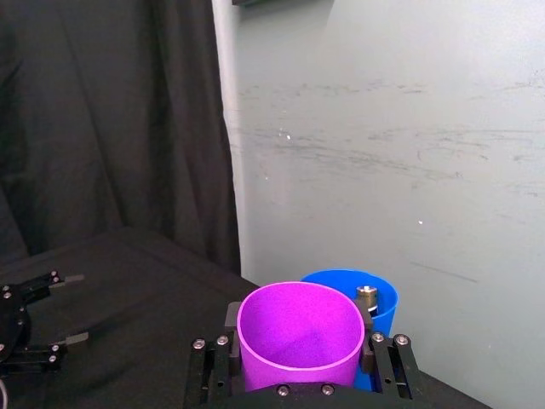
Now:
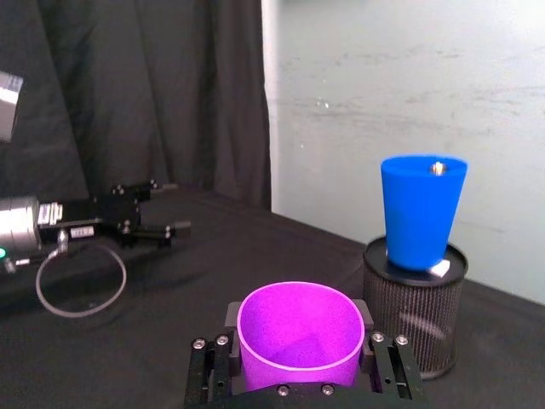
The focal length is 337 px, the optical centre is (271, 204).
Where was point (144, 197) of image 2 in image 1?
[41, 295]
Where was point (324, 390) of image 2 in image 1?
on the gripper
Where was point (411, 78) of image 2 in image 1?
[374, 114]
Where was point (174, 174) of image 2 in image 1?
[127, 214]
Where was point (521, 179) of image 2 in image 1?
[493, 228]
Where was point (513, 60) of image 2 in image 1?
[478, 100]
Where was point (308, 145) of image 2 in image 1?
[273, 177]
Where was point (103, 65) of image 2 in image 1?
[34, 106]
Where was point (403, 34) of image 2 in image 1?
[362, 66]
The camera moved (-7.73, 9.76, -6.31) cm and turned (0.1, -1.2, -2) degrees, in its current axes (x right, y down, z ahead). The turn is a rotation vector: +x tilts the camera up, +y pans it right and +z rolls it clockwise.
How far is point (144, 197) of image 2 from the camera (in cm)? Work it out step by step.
Match in image 1: (41, 295)
Lens distortion: small
Corrected for the turn = (41, 295) rotated by (-0.1, 1.2, 2) degrees = (48, 287)
Shift in x = 48 − 144 = -96 px
Pixels from centre = 48 − 271 = -223 px
Depth = (focal length × move right − pixels from centre × move ahead) ÷ shift = (337 × (-7.73) − (-223) × (-6.31)) ÷ (-96) = (-2605.01 − 1407.13) ÷ (-96) = -4012.14 ÷ (-96) = 41.8 cm
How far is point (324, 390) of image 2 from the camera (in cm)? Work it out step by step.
Match in image 1: it moves with the camera, so can't triangulate
Depth ≈ 10.6 cm
